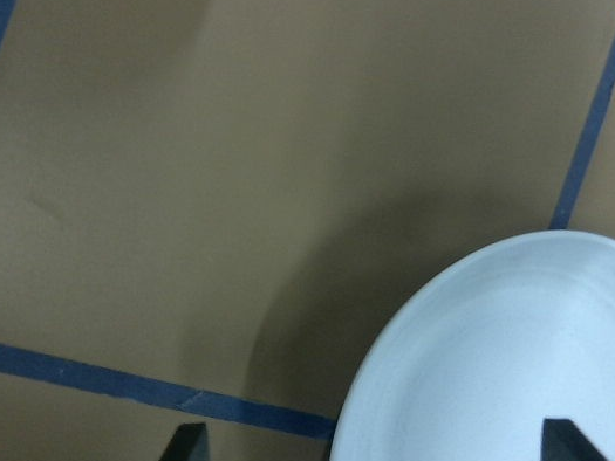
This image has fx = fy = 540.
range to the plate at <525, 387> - 27.3 cm.
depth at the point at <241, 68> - 24.3 cm.
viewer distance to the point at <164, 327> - 24.3 cm.
